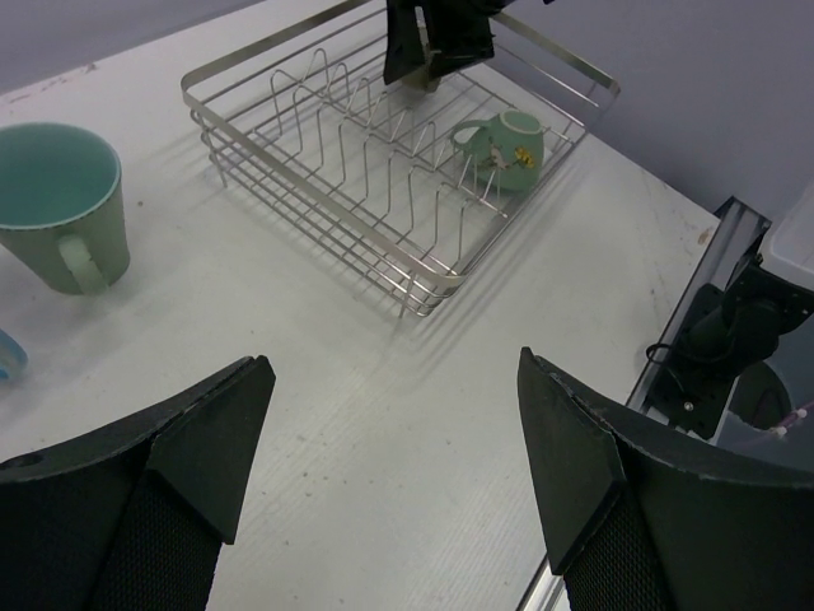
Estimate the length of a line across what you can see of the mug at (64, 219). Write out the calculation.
Physical span: about 13.3 cm
Endpoints: (64, 125), (64, 292)
Apparent span = 292 - 125 = 167 px
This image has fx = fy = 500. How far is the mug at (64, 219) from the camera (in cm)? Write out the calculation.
Distance = focal length * physical span / apparent span = 500 * 13.3 / 167 = 39.8 cm
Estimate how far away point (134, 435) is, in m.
0.088
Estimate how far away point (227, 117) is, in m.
0.569
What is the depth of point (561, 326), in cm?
52.6
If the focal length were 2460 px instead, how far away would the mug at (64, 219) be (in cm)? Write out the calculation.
Distance = focal length * physical span / apparent span = 2460 * 13.3 / 167 = 195.9 cm
